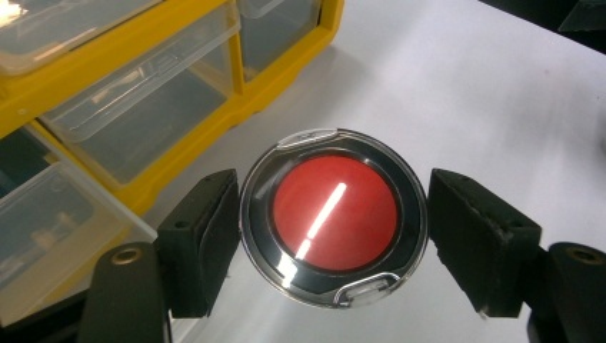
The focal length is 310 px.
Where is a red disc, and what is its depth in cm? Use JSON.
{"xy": [333, 213], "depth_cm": 8.7}
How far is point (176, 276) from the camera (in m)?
0.069
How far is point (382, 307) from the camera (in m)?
0.206
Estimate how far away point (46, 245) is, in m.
0.172
